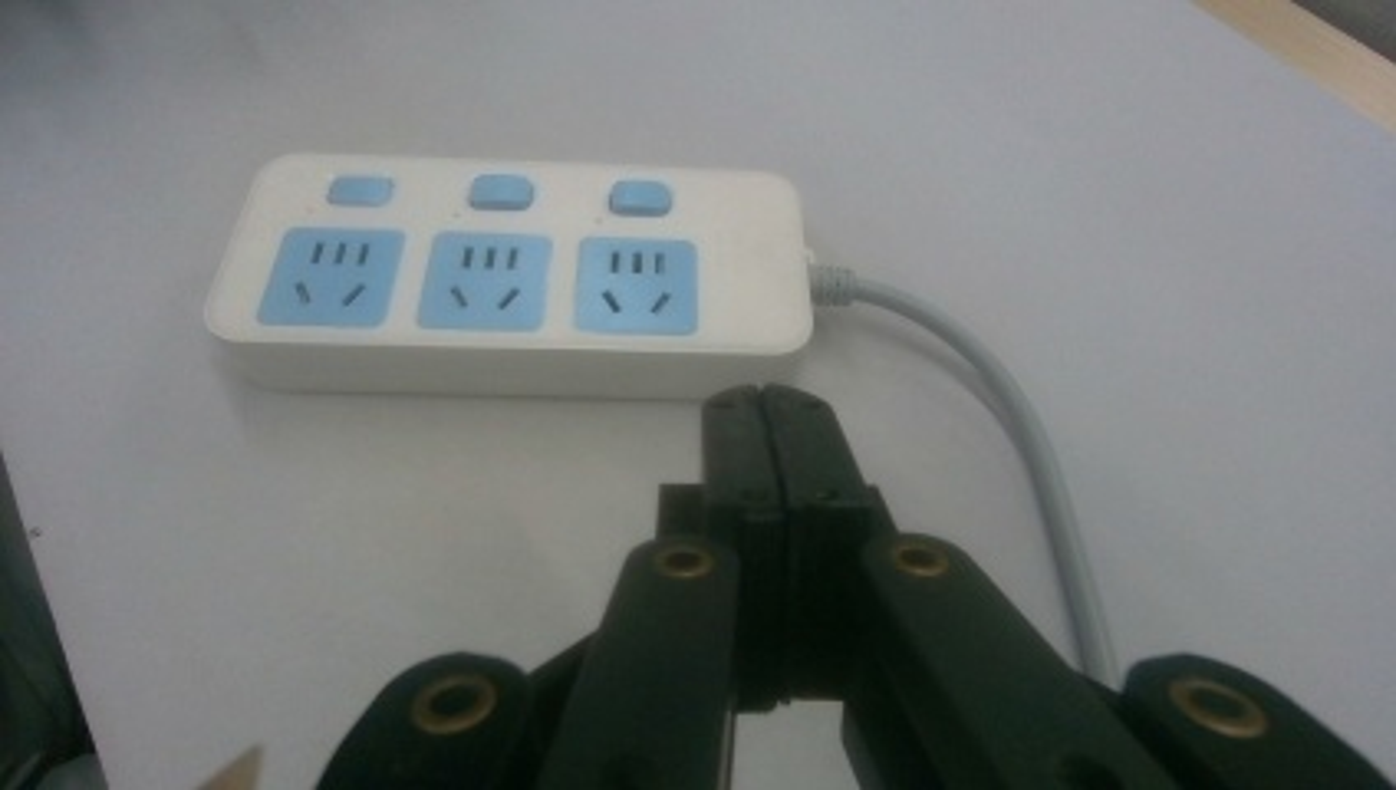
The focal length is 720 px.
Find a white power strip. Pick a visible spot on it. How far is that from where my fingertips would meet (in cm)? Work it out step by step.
Where the fingertips would meet: at (753, 436), depth ≈ 11.2 cm
White power strip: at (429, 274), depth ≈ 20.1 cm
Ahead = object depth − fingertip depth = 20.1 − 11.2 = 8.9 cm
Right of the fingertips ≈ -8.4 cm
Down from the fingertips ≈ -4.0 cm
Distance = √(ahead² + right² + down²) = √(8.9² + (-8.4)² + (-4.0)²) = 12.9 cm
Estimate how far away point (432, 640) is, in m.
0.18
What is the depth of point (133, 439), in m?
0.20
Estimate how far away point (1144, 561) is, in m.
0.21
